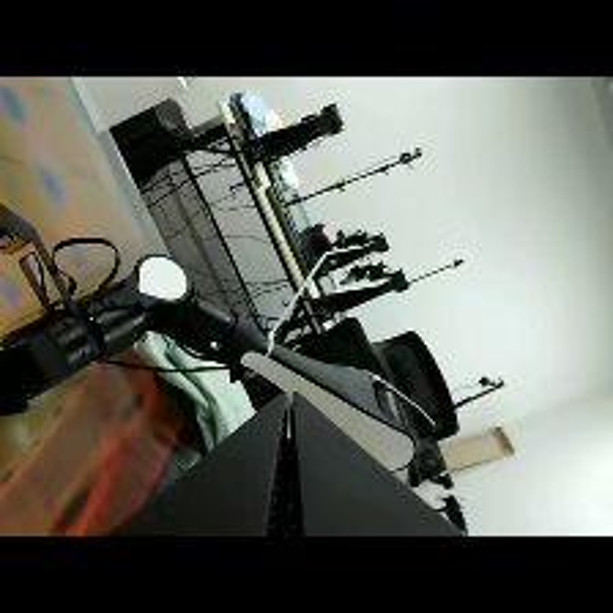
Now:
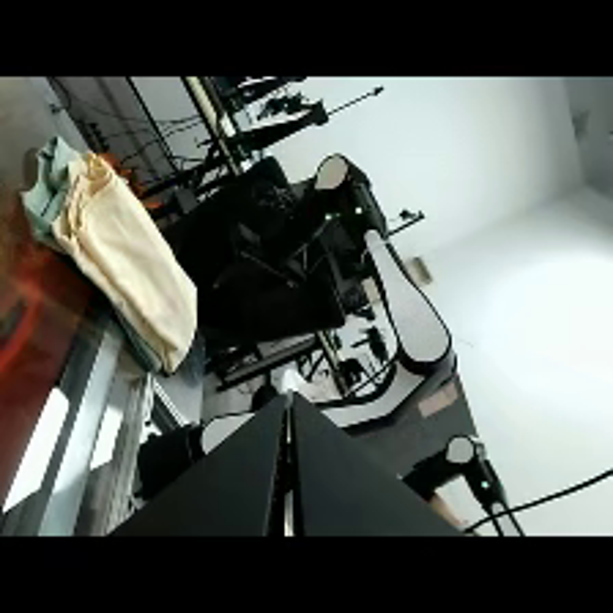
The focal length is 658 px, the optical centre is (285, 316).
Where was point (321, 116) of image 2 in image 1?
[401, 283]
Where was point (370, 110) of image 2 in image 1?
[450, 283]
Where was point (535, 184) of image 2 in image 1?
out of view
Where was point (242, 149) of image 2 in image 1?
[325, 310]
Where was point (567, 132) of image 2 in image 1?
out of view
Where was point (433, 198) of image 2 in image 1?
[514, 367]
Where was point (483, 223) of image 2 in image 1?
[567, 395]
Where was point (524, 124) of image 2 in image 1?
[606, 299]
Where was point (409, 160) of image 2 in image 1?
[488, 329]
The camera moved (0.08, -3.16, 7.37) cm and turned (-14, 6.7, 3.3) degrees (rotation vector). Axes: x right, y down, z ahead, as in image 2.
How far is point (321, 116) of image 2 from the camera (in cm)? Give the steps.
In image 1: (401, 283)
Lens distortion: small
Without the rotation = (401, 283) rotated by (14, -6.7, -3.3) degrees = (319, 113)
Disparity in y = 113 - 116 = -3 px, too small to triangulate
Depth ~ 258.3 cm
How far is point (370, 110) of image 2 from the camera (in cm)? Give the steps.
In image 1: (450, 283)
Lens distortion: small
Without the rotation = (450, 283) rotated by (14, -6.7, -3.3) degrees = (368, 111)
Disparity in x = 368 - 370 = -2 px, too small to triangulate
Depth ~ 491.5 cm
